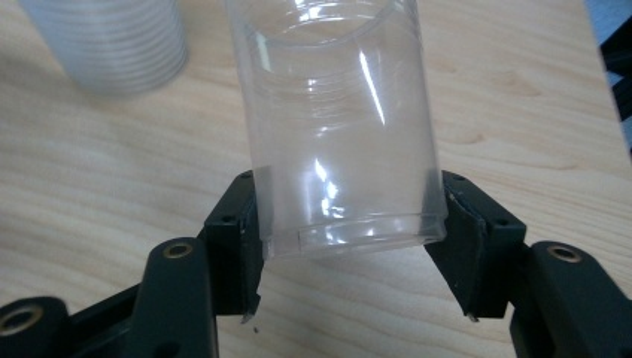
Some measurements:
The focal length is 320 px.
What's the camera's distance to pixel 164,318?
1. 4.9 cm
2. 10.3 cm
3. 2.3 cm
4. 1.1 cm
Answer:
1. 4.9 cm
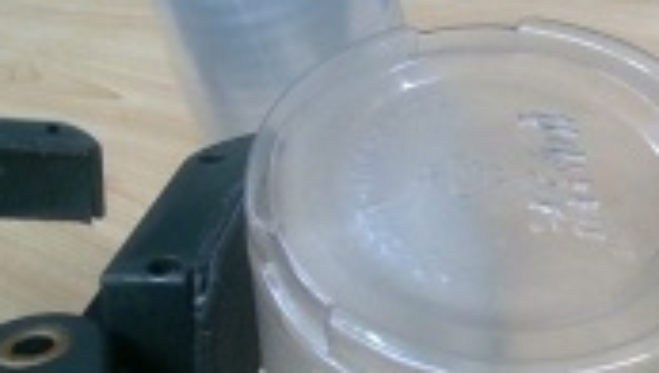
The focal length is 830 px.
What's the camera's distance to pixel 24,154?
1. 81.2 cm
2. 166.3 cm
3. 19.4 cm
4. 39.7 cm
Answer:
3. 19.4 cm
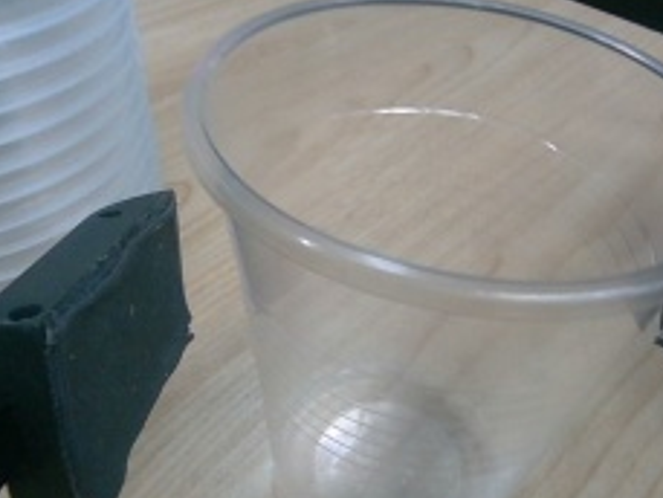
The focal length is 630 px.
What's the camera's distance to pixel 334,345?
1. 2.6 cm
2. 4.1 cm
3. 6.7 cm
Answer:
3. 6.7 cm
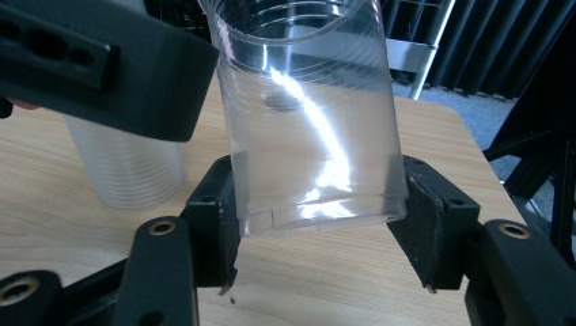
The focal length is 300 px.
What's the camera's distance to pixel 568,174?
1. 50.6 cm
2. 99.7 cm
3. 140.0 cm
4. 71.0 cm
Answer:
2. 99.7 cm
